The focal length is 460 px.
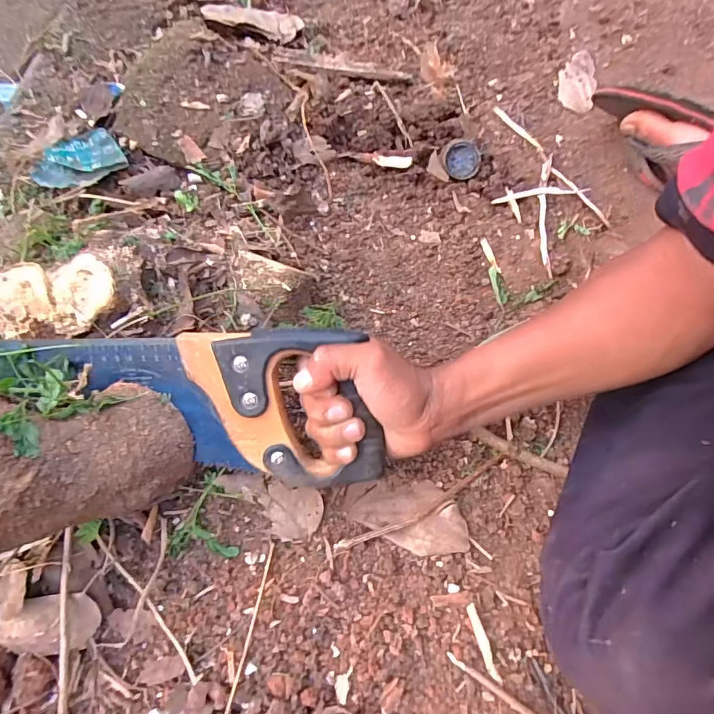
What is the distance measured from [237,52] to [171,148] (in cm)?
14.8

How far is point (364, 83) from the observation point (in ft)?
1.677

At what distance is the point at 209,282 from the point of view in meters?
0.388

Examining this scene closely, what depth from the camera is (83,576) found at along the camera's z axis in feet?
1.085

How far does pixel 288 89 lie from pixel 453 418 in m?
0.407

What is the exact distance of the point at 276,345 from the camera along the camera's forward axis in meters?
0.311

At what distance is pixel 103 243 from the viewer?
38.4 cm

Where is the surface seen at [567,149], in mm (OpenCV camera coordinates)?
(225, -222, 496)

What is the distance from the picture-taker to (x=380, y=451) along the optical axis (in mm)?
325

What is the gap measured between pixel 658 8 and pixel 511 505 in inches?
25.29

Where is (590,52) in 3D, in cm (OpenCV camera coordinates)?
(27.6, -36.0, 54.9)

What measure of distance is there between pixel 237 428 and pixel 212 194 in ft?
0.863

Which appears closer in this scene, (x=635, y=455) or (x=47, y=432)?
(x=47, y=432)

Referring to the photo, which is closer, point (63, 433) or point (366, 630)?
point (63, 433)

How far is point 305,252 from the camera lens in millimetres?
436

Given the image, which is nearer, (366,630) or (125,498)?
(125,498)

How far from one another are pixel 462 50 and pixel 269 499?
0.543 metres

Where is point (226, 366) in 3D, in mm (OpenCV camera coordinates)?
(-88, 6, 314)

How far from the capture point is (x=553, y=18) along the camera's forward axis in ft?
1.891

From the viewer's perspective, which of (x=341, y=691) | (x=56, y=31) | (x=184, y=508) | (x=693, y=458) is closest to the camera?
(x=693, y=458)

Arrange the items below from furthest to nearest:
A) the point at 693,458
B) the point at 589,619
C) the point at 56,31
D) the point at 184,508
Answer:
the point at 56,31 → the point at 184,508 → the point at 693,458 → the point at 589,619

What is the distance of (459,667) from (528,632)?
2.15 inches

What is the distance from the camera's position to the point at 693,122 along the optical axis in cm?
41.8
